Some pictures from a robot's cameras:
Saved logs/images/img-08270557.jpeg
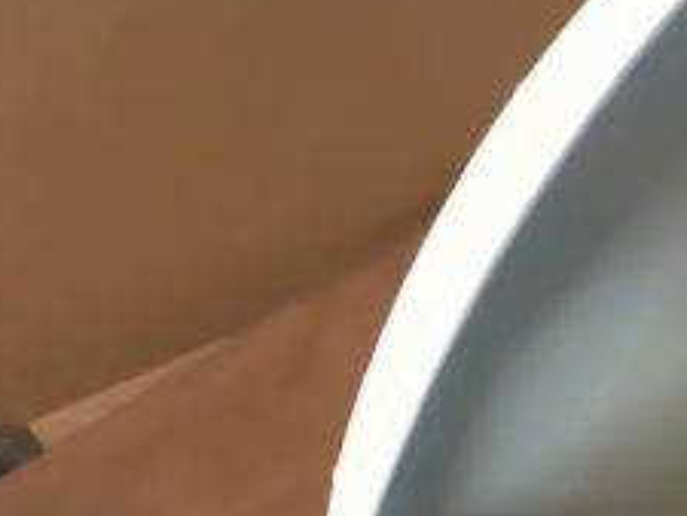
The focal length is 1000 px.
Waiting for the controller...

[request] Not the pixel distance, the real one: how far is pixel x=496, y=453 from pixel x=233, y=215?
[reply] 24.0 inches
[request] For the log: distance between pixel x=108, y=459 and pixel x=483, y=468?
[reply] 30.3 inches
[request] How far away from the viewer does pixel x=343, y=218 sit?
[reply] 27.9 inches
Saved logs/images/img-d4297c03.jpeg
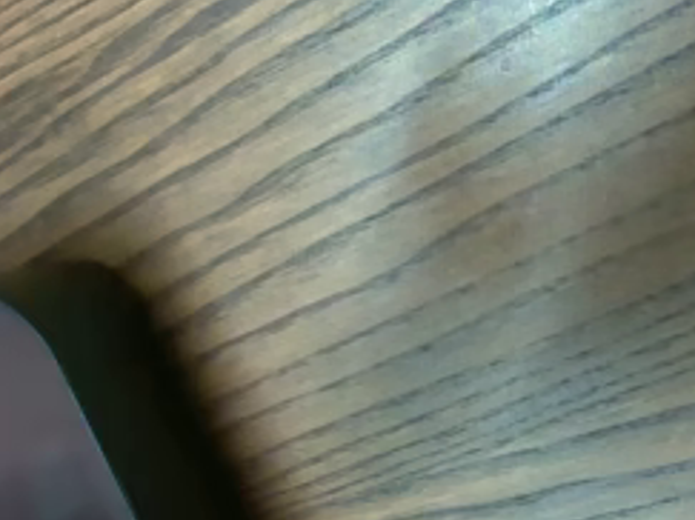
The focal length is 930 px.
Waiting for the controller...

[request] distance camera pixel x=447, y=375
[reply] 8.1 inches
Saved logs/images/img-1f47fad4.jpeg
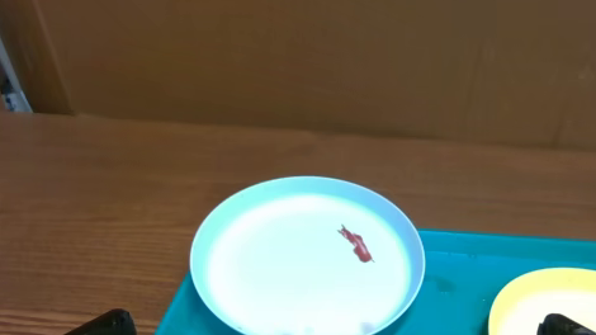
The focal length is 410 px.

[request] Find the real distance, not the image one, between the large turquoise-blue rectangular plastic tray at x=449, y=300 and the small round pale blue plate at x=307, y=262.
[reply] 4.7 inches
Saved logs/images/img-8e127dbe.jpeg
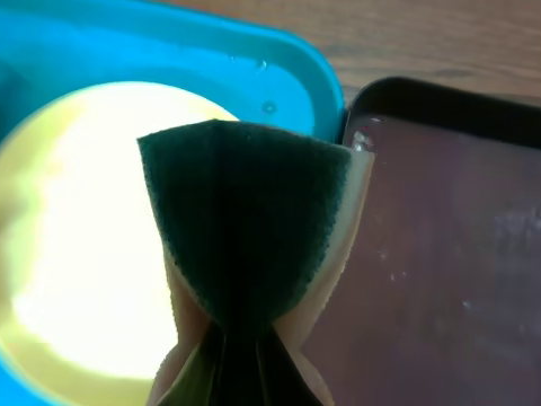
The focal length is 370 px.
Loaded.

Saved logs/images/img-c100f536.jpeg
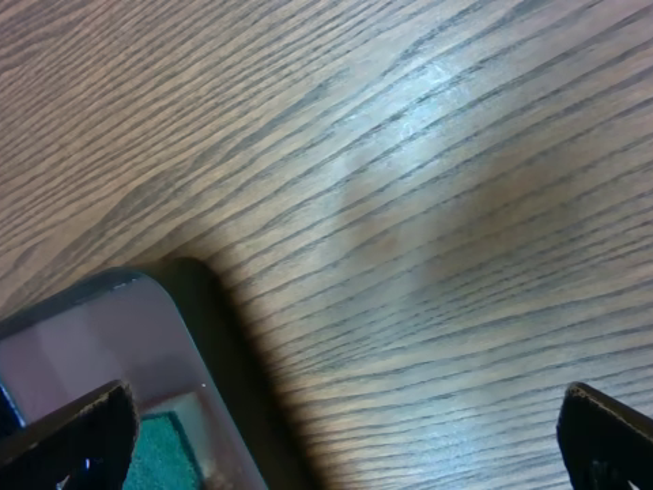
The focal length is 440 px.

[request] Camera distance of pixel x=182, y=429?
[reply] 9.8 inches
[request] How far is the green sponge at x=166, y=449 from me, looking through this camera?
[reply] 9.9 inches
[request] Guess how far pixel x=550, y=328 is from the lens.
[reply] 7.2 inches
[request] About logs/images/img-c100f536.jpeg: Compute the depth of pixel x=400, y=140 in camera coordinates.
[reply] 7.1 inches
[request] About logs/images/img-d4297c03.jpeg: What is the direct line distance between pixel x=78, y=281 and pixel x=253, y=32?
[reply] 2.7 inches
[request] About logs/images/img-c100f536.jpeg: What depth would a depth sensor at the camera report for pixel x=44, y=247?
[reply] 9.8 inches
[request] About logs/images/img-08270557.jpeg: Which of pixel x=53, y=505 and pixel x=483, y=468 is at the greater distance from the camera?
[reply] Pixel x=53, y=505
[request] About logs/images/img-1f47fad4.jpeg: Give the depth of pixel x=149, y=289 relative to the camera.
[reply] 13.1 inches
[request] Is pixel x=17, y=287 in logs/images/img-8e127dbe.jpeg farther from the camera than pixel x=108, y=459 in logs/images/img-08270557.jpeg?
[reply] No
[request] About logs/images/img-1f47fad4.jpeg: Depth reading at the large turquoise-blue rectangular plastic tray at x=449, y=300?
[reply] 12.3 inches
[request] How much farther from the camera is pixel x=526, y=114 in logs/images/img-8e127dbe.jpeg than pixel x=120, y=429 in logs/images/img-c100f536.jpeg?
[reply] 4.2 inches
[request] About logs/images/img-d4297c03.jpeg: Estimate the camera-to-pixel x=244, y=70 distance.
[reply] 7.9 inches
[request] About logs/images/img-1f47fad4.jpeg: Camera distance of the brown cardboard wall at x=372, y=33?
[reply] 21.6 inches
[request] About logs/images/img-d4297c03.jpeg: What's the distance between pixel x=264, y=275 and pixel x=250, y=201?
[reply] 0.7 inches
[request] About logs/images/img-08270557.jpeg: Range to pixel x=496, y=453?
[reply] 4.0 inches
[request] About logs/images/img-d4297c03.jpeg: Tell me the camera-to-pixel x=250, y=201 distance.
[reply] 8.2 inches
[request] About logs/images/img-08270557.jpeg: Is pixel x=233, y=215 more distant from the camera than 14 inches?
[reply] Yes
